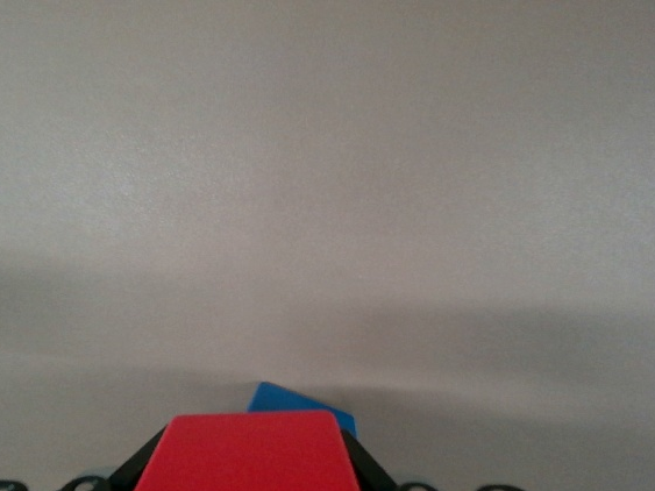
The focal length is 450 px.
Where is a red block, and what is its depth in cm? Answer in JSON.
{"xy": [247, 485], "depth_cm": 10.5}
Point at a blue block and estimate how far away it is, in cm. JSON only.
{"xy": [270, 398], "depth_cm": 21.7}
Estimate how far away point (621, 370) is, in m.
0.210
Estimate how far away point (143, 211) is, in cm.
22.5
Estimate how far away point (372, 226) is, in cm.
21.6
